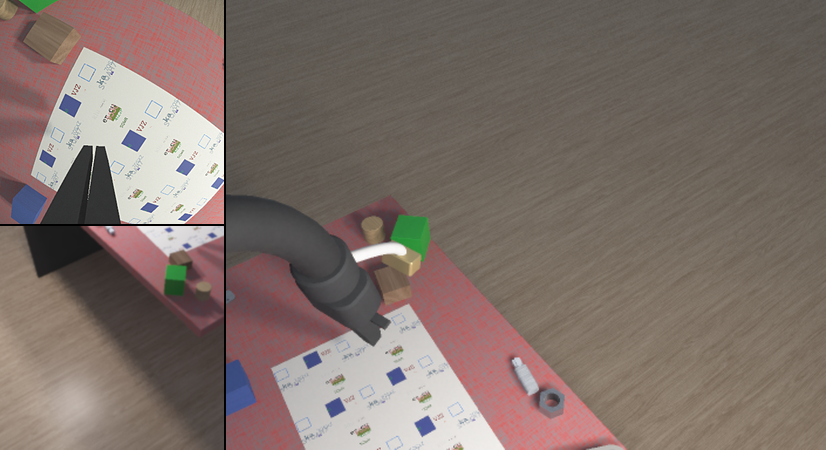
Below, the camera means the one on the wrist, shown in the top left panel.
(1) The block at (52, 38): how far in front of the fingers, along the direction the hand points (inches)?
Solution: about 2.1 in
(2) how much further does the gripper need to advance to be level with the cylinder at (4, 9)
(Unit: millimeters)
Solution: about 79 mm
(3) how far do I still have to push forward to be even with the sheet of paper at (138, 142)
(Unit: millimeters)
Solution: about 43 mm
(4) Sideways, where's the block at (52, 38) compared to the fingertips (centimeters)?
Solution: left: 4.8 cm
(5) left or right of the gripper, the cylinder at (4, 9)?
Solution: left
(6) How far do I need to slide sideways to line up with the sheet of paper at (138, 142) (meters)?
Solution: right: 0.047 m
